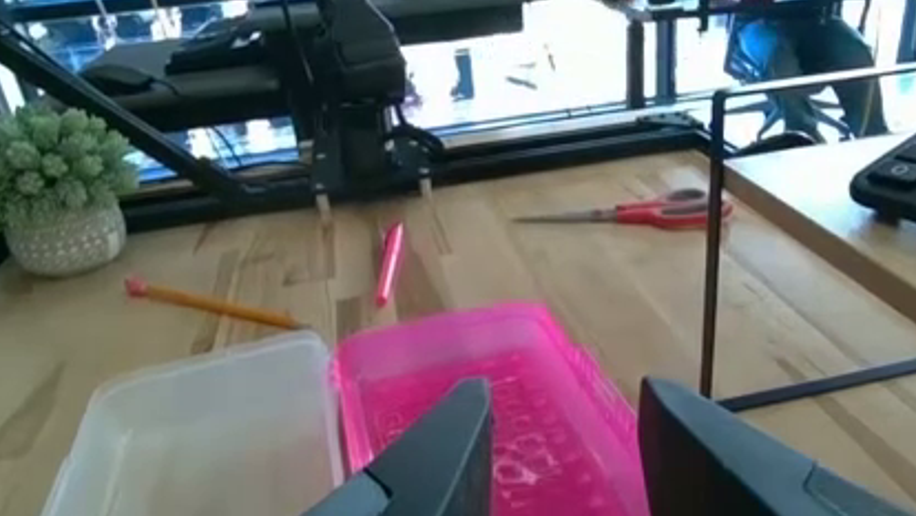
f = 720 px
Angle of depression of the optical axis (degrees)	26
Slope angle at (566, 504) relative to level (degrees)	1
